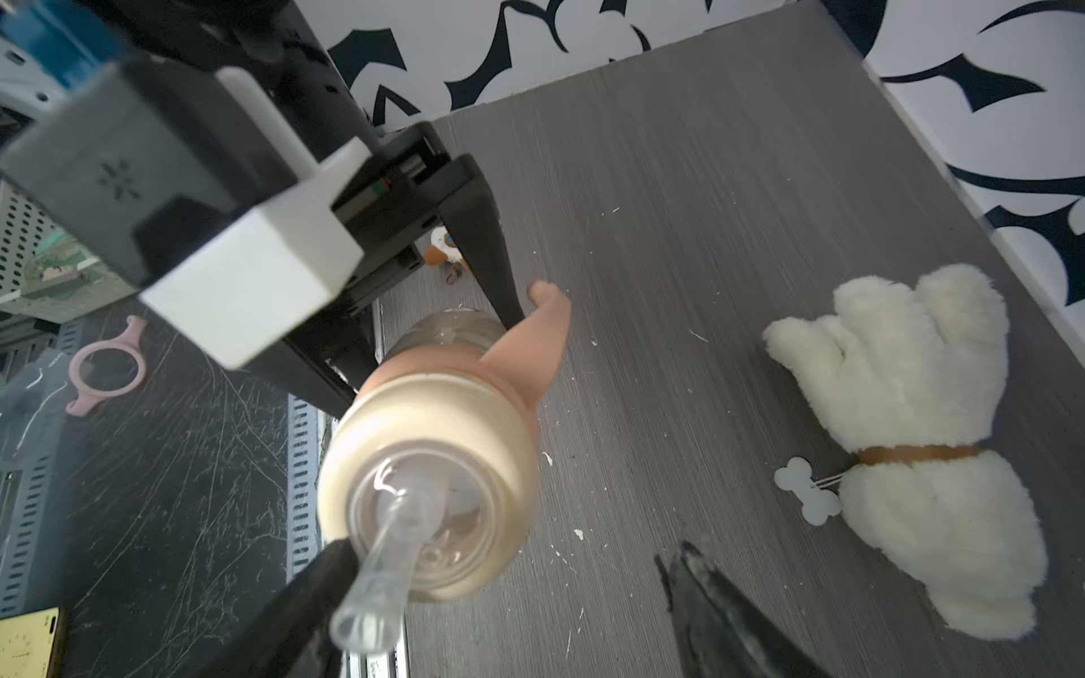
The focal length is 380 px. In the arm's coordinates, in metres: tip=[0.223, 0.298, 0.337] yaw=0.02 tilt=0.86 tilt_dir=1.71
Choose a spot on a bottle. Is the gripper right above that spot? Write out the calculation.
Bottle: at (427, 488)
Going straight down, the gripper lands at: (525, 558)
Error right in the picture ≈ -0.022 m
Error up in the picture ≈ 0.015 m
Picture right, in the arm's axes = (cos(yaw), sin(yaw)) = (cos(0.02), sin(0.02)) = (1.000, 0.020)
Picture up, in the arm's axes = (-sin(yaw), cos(yaw)) = (-0.020, 1.000)
Move = error right × picture right + error up × picture up = -0.022 × (1.000, 0.020) + 0.015 × (-0.020, 1.000) = (-0.022, 0.015) m
New position = tip + move = (0.223, 0.298) + (-0.022, 0.015) = (0.201, 0.313) m
Length of the move = √((-0.022)² + 0.015²) = 0.027 m
Lined up (within 0.02 m)? 0.027 ≥ 0.02, so no
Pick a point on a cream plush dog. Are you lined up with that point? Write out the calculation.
Cream plush dog: at (898, 365)
Going straight down, the gripper lands at: (525, 558)
Error right in the picture ≈ 0.262 m
Error up in the picture ≈ 0.109 m
Picture right, in the arm's axes = (cos(yaw), sin(yaw)) = (cos(0.02), sin(0.02)) = (1.000, 0.020)
Picture up, in the arm's axes = (-sin(yaw), cos(yaw)) = (-0.020, 1.000)
Move = error right × picture right + error up × picture up = 0.262 × (1.000, 0.020) + 0.109 × (-0.020, 1.000) = (0.260, 0.114) m
New position = tip + move = (0.223, 0.298) + (0.260, 0.114) = (0.483, 0.412) m
Length of the move = √(0.260² + 0.114²) = 0.284 m
Lined up (within 0.02 m)? 0.284 ≥ 0.02, so no
